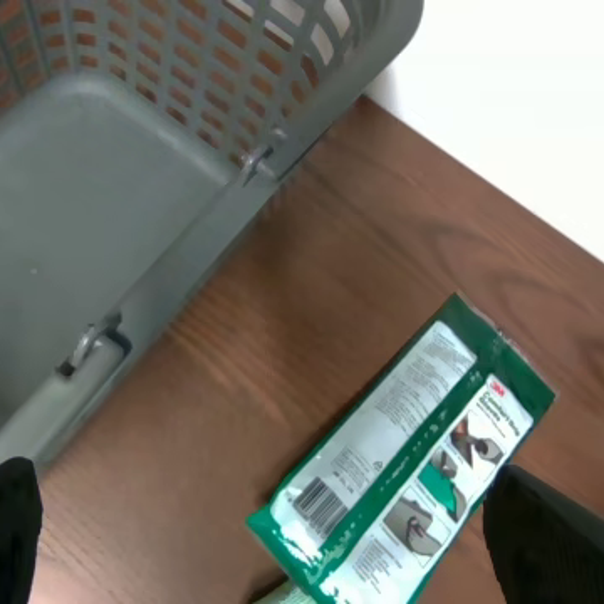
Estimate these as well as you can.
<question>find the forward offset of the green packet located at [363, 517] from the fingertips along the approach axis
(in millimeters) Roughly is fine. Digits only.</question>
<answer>237</answer>
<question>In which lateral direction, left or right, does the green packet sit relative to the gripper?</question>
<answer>right</answer>
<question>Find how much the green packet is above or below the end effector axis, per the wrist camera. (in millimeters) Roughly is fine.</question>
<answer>down 266</answer>
